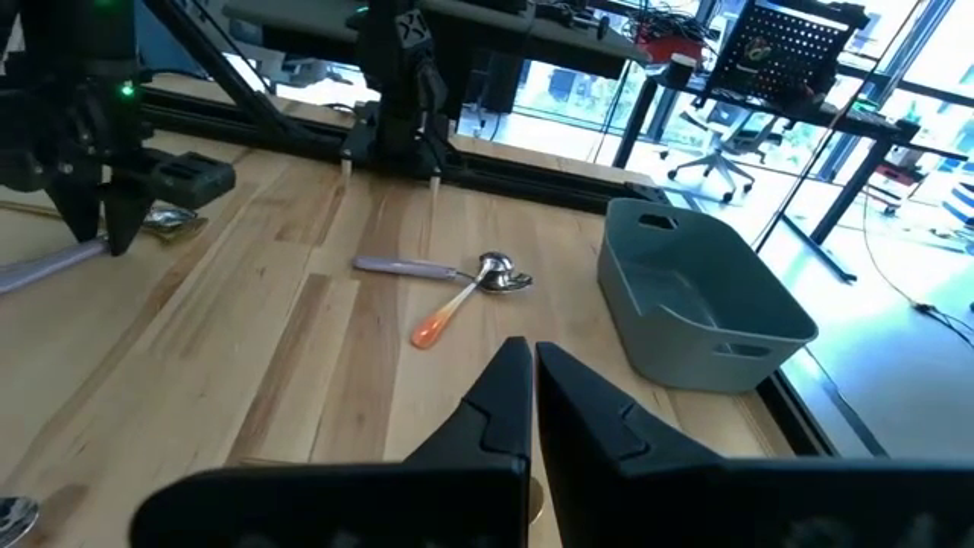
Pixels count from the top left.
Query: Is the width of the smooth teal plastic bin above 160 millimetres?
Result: Yes
